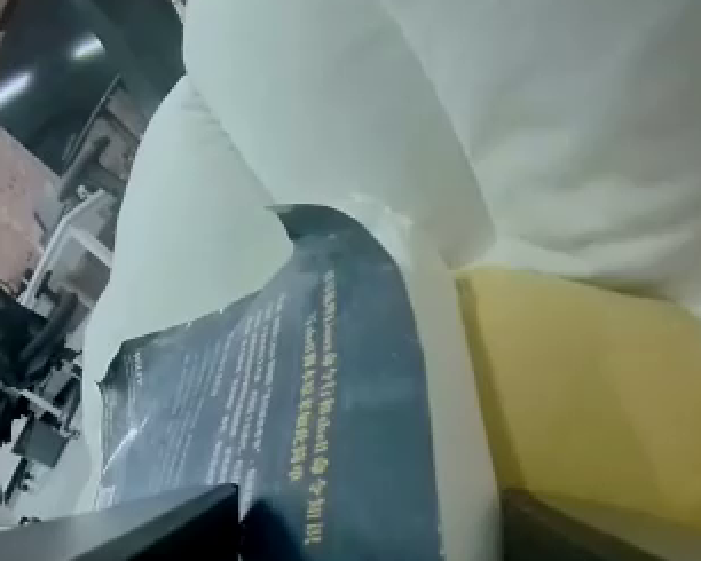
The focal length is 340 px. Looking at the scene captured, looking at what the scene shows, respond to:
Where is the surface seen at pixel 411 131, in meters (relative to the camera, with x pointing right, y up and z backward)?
(0.032, 0.081, -0.181)

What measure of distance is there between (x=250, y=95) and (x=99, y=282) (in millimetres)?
3080

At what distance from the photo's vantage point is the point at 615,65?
0.081 meters

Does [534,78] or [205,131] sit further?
[205,131]

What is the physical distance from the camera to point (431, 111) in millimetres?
171

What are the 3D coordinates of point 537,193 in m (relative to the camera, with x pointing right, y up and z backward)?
(0.080, 0.039, -0.137)

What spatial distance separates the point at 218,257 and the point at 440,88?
19.0 centimetres

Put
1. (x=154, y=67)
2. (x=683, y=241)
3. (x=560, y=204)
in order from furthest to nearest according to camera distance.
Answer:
(x=154, y=67), (x=560, y=204), (x=683, y=241)

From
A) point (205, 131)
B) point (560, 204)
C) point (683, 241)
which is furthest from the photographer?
point (205, 131)

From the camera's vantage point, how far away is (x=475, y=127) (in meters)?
0.147

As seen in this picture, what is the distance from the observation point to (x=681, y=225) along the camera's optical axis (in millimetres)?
92

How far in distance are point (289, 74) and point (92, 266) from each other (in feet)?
9.638

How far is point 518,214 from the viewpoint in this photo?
15.4 centimetres

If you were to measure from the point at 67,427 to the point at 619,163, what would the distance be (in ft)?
7.898

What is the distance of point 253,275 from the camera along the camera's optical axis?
0.803 feet

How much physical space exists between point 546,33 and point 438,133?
85 millimetres

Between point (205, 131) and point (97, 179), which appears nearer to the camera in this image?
point (205, 131)

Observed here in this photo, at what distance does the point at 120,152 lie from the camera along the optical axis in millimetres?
1940

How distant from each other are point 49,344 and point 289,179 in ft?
6.197

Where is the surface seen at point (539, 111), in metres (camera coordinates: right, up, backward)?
(0.070, 0.065, -0.115)

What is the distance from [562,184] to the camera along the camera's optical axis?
0.409 ft

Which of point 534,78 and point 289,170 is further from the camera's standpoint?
point 289,170

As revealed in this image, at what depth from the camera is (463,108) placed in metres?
0.146
